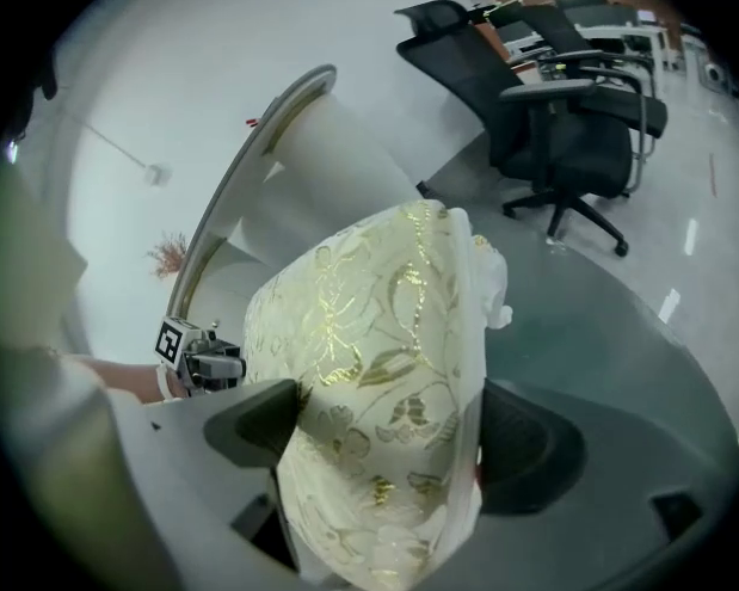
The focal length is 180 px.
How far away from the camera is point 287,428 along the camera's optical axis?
0.092 m

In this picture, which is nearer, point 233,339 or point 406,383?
point 406,383

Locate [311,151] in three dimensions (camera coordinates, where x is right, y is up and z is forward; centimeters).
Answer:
(-19.8, 47.1, 48.1)

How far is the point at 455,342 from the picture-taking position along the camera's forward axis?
7.8cm

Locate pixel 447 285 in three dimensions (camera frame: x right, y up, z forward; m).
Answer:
(0.039, 0.005, 0.086)

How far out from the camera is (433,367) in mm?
78

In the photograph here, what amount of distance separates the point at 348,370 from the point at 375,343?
0.024 meters

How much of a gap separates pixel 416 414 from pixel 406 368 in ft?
0.073

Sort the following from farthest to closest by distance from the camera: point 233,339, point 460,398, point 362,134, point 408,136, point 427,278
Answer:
point 408,136 → point 233,339 → point 362,134 → point 427,278 → point 460,398

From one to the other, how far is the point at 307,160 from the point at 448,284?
2.192 feet

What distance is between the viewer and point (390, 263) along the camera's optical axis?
102 millimetres

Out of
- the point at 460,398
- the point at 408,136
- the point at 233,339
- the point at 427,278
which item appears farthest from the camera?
the point at 408,136

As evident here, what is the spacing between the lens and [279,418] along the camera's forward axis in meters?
0.085

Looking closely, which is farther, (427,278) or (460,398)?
(427,278)

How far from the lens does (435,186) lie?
95.3 cm

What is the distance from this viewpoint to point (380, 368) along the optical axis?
8.8 centimetres

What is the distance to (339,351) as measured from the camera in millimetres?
103

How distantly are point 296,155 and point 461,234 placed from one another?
0.657 m

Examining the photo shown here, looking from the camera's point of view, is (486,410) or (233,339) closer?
(486,410)

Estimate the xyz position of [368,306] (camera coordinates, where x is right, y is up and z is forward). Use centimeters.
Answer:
(-0.1, -0.6, 10.1)

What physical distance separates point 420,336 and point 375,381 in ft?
0.108

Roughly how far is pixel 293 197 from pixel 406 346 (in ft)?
2.443

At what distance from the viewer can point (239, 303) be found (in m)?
0.746
